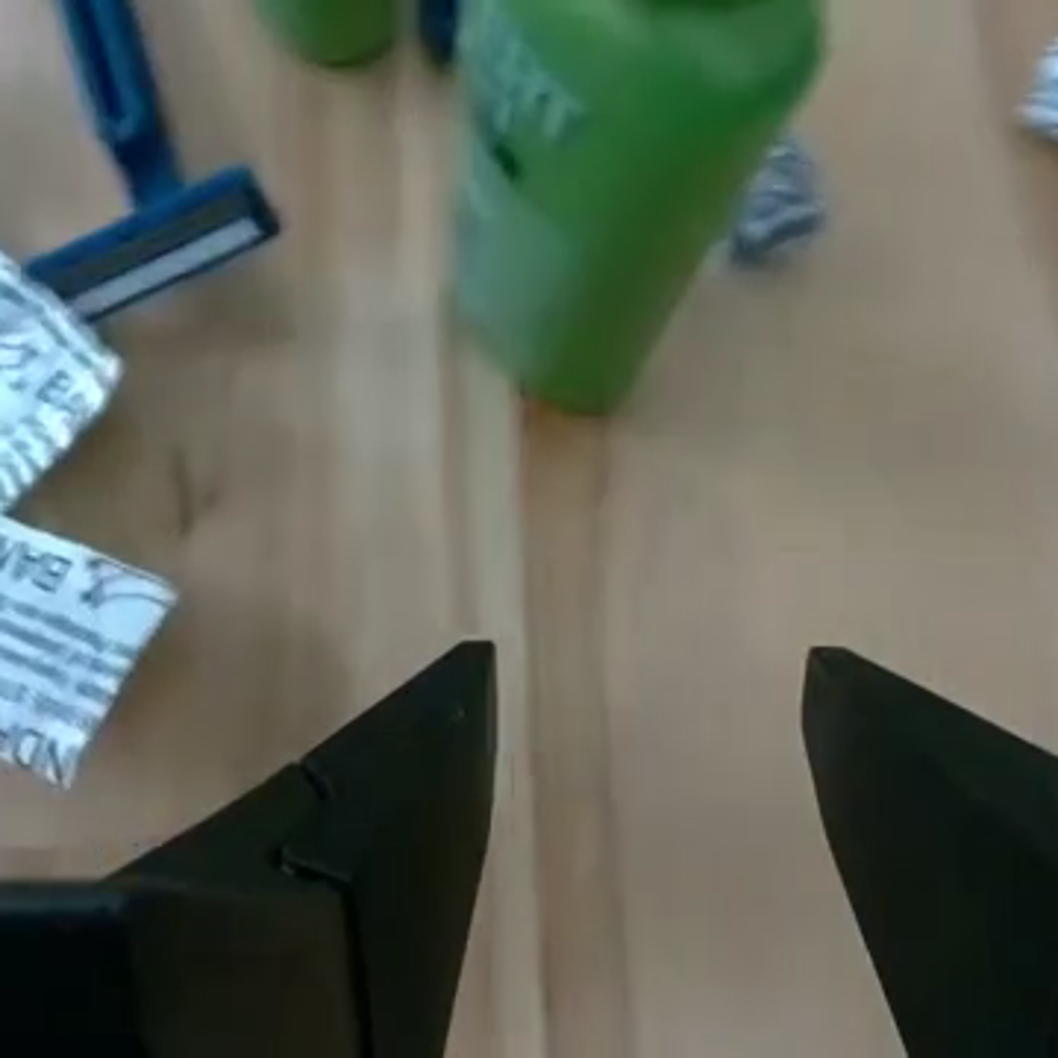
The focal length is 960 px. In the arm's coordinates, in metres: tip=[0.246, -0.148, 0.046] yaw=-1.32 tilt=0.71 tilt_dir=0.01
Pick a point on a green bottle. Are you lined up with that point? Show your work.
Green bottle: pixel (621, 177)
Where the gripper would land if lowered straight down: (583, 743)
Error right in the image ≈ -0.010 m, after correcting for the viewing angle (in raw pixels, the point is right of the landing spot)
Error up in the image ≈ 0.048 m
Image right, in the arm's axes = (cos(yaw), sin(yaw)) = (cos(-1.32), sin(-1.32)) = (0.248, -0.969)
Image up, in the arm's axes = (-sin(yaw), cos(yaw)) = (0.969, 0.248)
Move = error right × image right + error up × image up = -0.010 × (0.248, -0.969) + 0.048 × (0.969, 0.248) = (0.044, 0.022) m
Goal = tip + move = (0.246, -0.148) + (0.044, 0.022) = (0.290, -0.126) m
Distance to move = √(0.044² + 0.022²) = 0.049 m
Lined up (within 0.02 m)? 0.049 ≥ 0.02, so no
